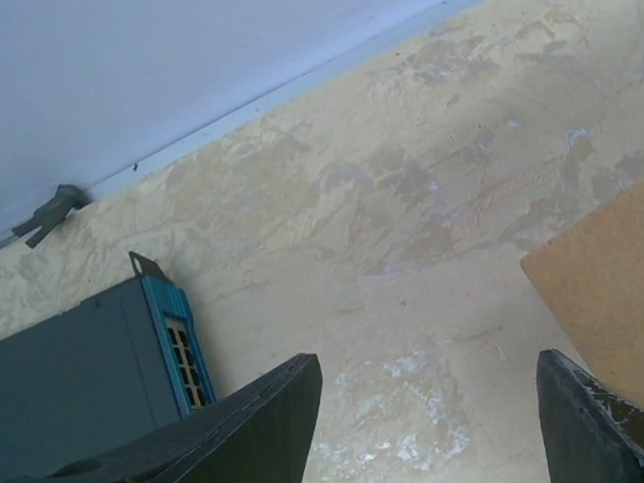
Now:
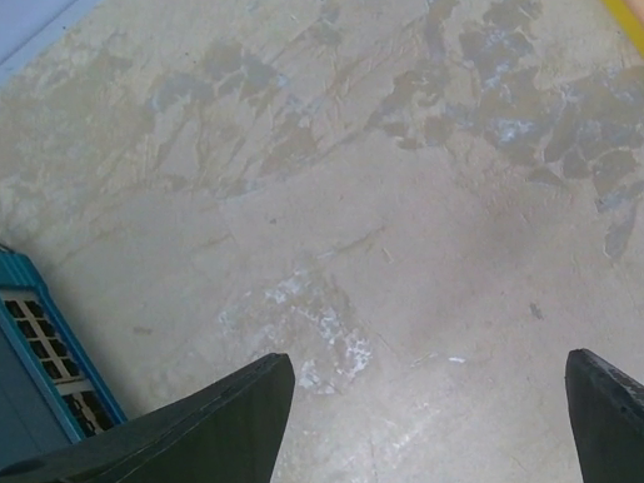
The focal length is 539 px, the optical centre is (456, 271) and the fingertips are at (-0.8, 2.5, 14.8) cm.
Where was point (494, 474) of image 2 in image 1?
out of view
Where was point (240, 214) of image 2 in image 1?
[375, 291]
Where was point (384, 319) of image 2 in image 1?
[487, 410]
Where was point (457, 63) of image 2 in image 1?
[586, 199]
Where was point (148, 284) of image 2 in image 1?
[281, 336]
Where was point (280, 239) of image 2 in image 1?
[406, 320]
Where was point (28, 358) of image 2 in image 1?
[177, 383]
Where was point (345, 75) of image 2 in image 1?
[489, 192]
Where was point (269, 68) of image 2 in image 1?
[424, 173]
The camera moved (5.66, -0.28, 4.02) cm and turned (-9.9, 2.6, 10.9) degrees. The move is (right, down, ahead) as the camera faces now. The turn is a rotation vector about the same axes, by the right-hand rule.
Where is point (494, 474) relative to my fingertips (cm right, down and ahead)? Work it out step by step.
Same point in image 1: out of view, so can't triangulate
Estimated depth ≈ 30.6 cm
Right of the camera = (x − centre x) × depth / focal length = (494 − 456) × 30.6 / 539 = 2.2 cm
Down from the camera = (y − centre y) × depth / focal length = (474 − 271) × 30.6 / 539 = 11.5 cm
From the fingertips = (right, down, depth) − fingertips = (2.2, 11.5, 30.6) − (-0.8, 2.5, 14.8) = (3.0, 9.0, 15.8) cm
Between the fingers? no
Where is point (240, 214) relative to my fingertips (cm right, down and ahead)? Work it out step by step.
Same point in image 1: (375, 291)
Lens distortion: small
With the camera's turn undone = (375, 291) rotated by (9.9, -2.6, -10.9) degrees = (346, 215)
Parallax in x = 346 − 240 = 106 px
Pixels from centre = 346 − 456 = -110 px
Depth = (focal length × move right − pixels from centre × move ahead) / parallax = (539 × 5.66 − (-110) × 4.02) / 106 = (3050.74 − (-442.2)) / 106 = 3492.94 / 106 = 33.0 cm
Right of the camera = (x − centre x) × depth / focal length = (240 − 456) × 33.0 / 539 = -13.2 cm
Down from the camera = (y − centre y) × depth / focal length = (214 − 271) × 33.0 / 539 = -3.5 cm
From the fingertips = (right, down, depth) − fingertips = (-13.2, -3.5, 33.0) − (-0.8, 2.5, 14.8) = (-12.4, -6.0, 18.2) cm
Between the fingers? no
